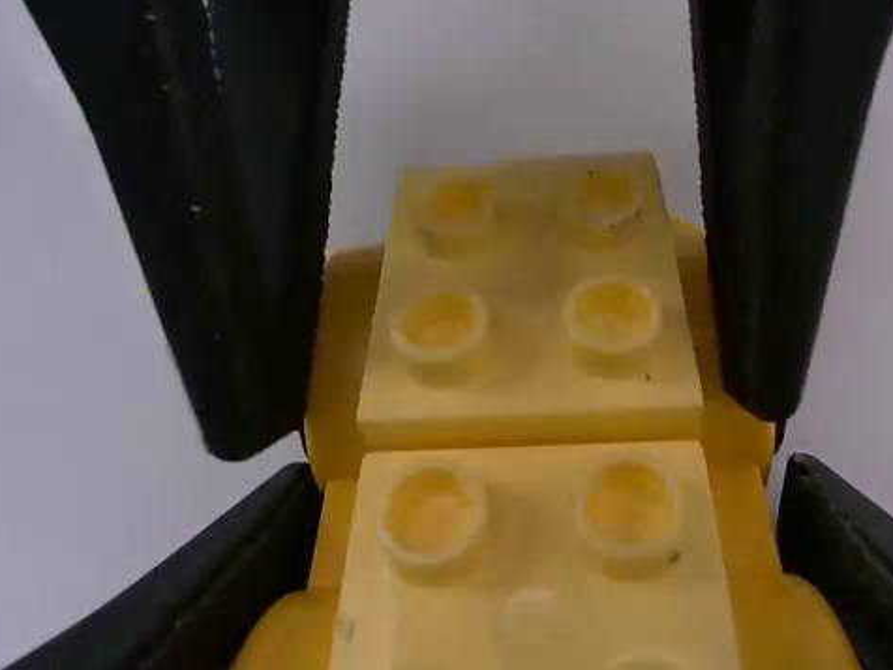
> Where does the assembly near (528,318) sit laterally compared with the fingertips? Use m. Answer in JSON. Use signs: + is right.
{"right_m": -0.002}
